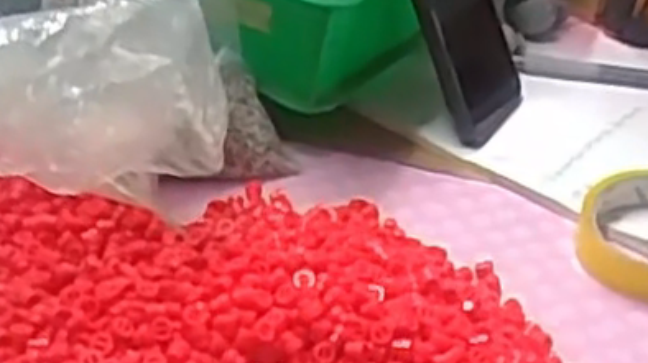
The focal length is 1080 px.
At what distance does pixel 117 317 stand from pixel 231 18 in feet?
0.810

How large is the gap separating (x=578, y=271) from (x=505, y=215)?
0.199 ft

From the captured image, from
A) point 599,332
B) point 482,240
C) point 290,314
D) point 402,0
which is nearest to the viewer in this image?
point 290,314

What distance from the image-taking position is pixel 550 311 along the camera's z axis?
535 mm

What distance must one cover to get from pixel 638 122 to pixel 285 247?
0.995 ft

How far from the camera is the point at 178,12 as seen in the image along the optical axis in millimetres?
494

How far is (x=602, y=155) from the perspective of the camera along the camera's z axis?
26.19 inches

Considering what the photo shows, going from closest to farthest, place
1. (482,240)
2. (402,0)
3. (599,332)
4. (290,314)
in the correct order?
(290,314) < (599,332) < (482,240) < (402,0)

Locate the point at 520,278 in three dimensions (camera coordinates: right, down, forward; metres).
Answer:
(0.101, 0.050, 0.555)

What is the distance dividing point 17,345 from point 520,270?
0.834ft

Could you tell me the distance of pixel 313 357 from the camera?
46.2cm

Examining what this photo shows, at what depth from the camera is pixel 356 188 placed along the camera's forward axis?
61.7 cm

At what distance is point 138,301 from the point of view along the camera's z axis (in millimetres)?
465

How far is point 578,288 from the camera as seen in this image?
0.548 metres

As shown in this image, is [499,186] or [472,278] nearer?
[472,278]

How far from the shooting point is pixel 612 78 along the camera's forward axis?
0.734 m

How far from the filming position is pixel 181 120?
483 mm

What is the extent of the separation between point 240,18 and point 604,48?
276 mm

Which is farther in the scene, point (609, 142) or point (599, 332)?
point (609, 142)

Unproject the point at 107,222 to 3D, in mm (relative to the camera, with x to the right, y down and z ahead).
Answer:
(-108, 21, 543)

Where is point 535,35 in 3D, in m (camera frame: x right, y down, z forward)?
(0.152, -0.105, 0.778)

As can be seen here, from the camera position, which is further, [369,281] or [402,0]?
[402,0]

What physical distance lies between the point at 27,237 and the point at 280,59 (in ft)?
0.633
